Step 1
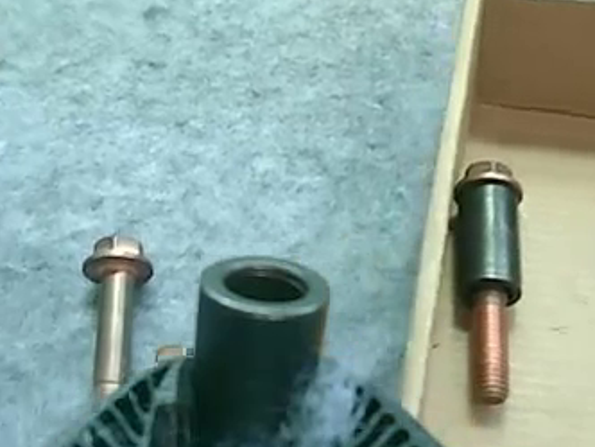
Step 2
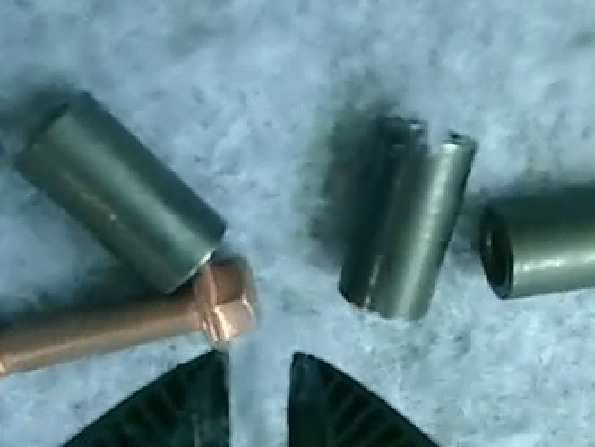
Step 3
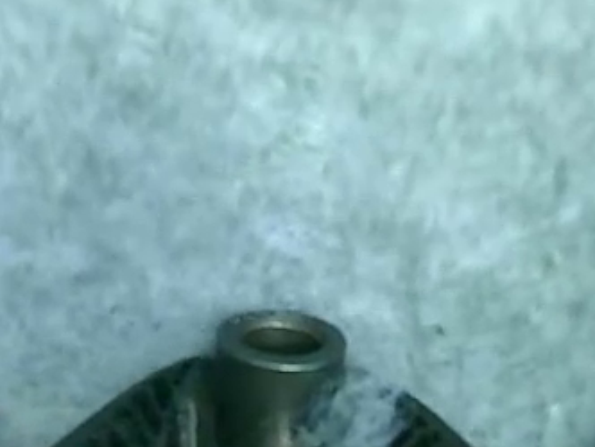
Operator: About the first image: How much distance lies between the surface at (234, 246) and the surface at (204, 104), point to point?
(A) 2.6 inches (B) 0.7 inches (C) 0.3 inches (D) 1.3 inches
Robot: A
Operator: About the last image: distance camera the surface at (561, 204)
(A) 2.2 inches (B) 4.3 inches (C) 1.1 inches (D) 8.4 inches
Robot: B
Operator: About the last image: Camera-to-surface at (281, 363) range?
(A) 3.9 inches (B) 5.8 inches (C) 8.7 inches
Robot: A
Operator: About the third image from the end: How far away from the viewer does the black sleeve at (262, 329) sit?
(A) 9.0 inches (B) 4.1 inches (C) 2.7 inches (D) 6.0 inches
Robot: B
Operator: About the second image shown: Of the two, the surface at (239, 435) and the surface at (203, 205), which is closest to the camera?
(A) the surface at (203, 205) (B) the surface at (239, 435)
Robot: A
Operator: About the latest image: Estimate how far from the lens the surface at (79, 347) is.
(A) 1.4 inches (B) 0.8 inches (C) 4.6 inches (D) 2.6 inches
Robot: C
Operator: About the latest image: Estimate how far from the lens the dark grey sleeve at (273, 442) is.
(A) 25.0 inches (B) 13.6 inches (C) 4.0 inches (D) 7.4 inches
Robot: C
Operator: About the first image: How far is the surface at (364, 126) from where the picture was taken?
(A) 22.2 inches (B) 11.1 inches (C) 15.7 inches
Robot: B
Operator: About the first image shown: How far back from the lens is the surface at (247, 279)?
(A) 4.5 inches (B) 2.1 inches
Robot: A
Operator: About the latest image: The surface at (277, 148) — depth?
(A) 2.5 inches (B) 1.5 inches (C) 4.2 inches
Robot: C
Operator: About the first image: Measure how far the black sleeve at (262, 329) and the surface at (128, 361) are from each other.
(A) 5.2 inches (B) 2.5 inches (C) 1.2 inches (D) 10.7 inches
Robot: A
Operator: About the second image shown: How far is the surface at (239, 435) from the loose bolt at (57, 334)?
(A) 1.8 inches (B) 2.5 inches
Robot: A
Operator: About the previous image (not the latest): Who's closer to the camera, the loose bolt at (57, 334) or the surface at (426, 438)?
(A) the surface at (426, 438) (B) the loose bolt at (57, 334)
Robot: A
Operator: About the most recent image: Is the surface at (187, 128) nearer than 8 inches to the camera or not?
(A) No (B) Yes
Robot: B
